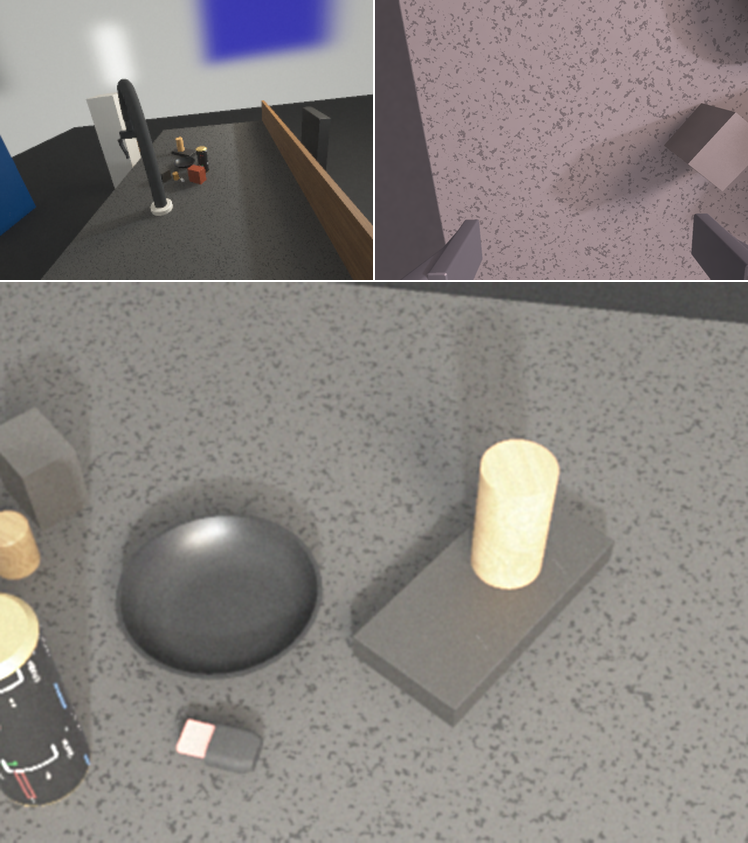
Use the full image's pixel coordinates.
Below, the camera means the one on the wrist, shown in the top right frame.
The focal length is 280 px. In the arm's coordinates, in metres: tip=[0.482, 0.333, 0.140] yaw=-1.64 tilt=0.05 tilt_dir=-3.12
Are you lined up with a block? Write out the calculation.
Block: pixel (713, 144)
Going straight down, the gripper lands at: (573, 152)
Error right in the picture ≈ 0.104 m
Error up in the picture ≈ 0.020 m
Picture right, in the arm's axes = (cos(yaw), sin(yaw)) = (cos(-1.64), sin(-1.64)) = (-0.069, -0.998)
Picture up, in the arm's axes = (-sin(yaw), cos(yaw)) = (0.998, -0.069)
Move = error right × picture right + error up × picture up = 0.104 × (-0.069, -0.998) + 0.020 × (0.998, -0.069) = (0.013, -0.105) m
New position = tip + move = (0.482, 0.333) + (0.013, -0.105) = (0.495, 0.228) m
Distance to move = √(0.013² + (-0.105)²) = 0.106 m
Lined up (within 0.02 m)? 0.106 ≥ 0.02, so no
